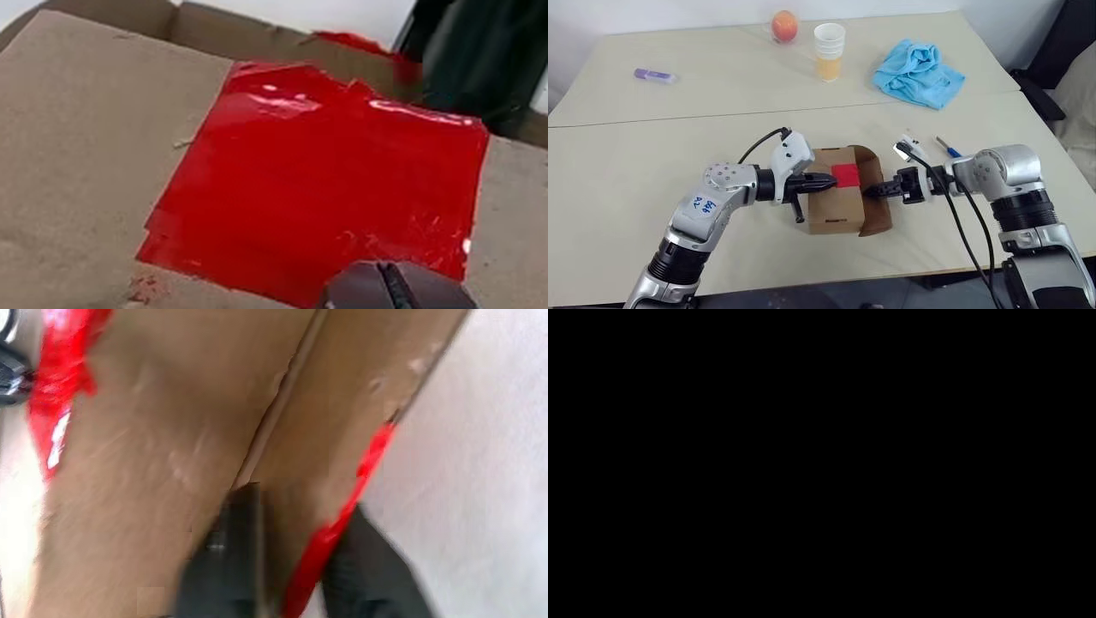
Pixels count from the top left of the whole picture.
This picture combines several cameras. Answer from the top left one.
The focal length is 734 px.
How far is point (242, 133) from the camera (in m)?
0.124
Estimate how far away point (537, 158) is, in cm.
13.0
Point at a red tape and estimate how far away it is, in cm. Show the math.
Position in the image: (314, 178)
Endpoints: (186, 152), (469, 236)
Span in pixels = √((469 - 186)² + (236 - 152)²) = 295 px
Physical span ≈ 4.8 cm
Distance from the camera = focal length × physical span / span in pixels = 734 × 4.8 / 295 = 11.9 cm
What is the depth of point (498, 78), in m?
0.175
